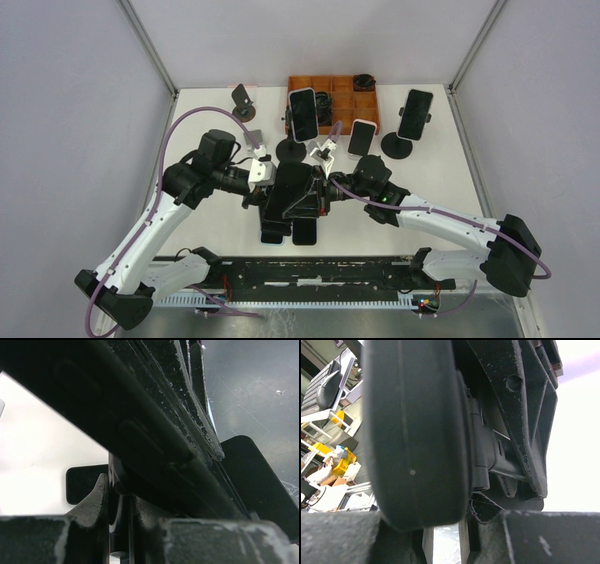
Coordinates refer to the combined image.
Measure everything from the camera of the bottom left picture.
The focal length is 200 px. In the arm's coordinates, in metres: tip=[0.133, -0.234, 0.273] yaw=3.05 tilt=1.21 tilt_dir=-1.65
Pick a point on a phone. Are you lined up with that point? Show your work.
Phone: pixel (85, 483)
Spot straight below the gripper: (120, 477)
Offset right in the image ~ -0.086 m
Offset up in the image ~ 0.041 m, after correcting for the viewing angle (in raw pixels, the point is below the landing spot)
Image right, in the arm's axes = (cos(yaw), sin(yaw)) = (cos(3.05), sin(3.05)) = (-0.996, 0.091)
Image up, in the arm's axes = (-sin(yaw), cos(yaw)) = (-0.091, -0.996)
Move = offset right * image right + offset up * image up = -0.086 * (-0.996, 0.091) + 0.041 * (-0.091, -0.996) = (0.082, -0.049) m
Target = tip + move = (0.133, -0.234) + (0.082, -0.049) = (0.215, -0.283) m
Distance to move = sqrt(0.082**2 + (-0.049)**2) = 0.096 m
Lined up (within 0.02 m)? 0.096 >= 0.02, so no
